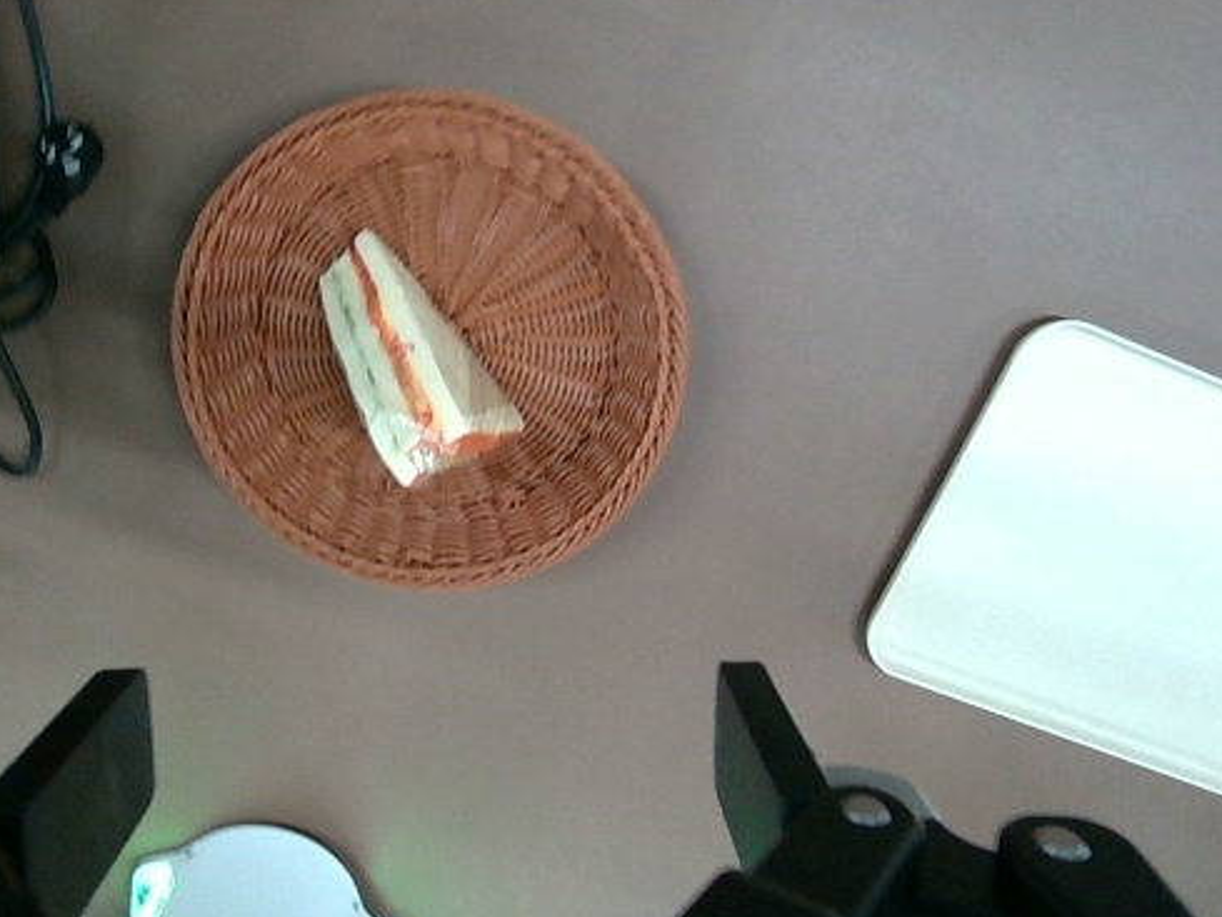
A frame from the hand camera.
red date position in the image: Not in frame
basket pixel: (553, 273)
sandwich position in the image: (408, 358)
